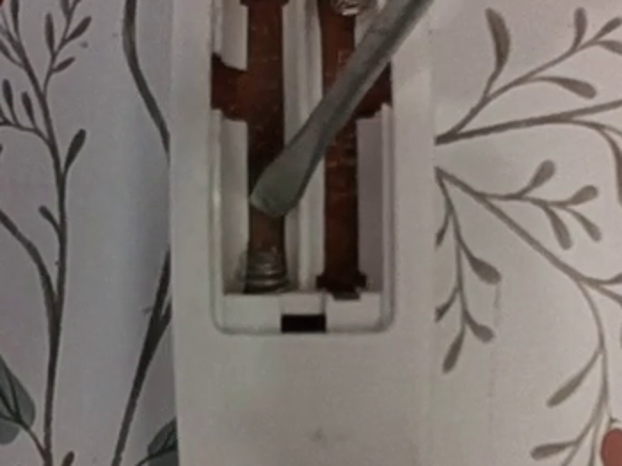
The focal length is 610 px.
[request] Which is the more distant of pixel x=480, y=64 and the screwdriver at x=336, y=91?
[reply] pixel x=480, y=64
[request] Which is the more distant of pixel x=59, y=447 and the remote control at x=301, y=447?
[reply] pixel x=59, y=447
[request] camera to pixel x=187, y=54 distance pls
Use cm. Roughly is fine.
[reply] 8
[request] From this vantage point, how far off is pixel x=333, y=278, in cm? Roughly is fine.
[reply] 8
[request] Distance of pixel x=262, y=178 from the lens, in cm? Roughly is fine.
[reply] 8
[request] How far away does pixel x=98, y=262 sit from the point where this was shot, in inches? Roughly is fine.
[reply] 4
